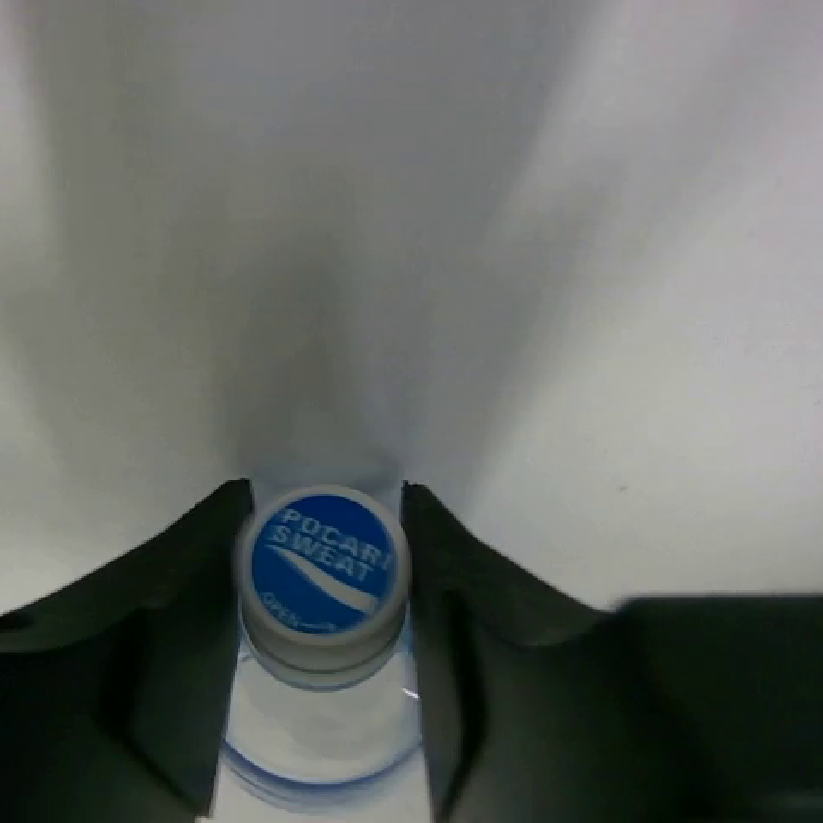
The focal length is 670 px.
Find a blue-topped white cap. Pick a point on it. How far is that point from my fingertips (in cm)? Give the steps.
Where the fingertips would meet: at (322, 496), depth ≈ 14.9 cm
Blue-topped white cap: at (321, 558), depth ≈ 11.1 cm
Forward = object depth − fingertip depth = 11.1 − 14.9 = -3.8 cm
Right of the fingertips ≈ 0.2 cm
Down from the fingertips ≈ 0.5 cm
Straight-line distance = √(forward² + right² + down²) = √((-3.8)² + 0.2² + 0.5²) = 3.8 cm
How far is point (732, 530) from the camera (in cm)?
20.2
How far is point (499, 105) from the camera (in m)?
0.079
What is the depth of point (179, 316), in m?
0.110
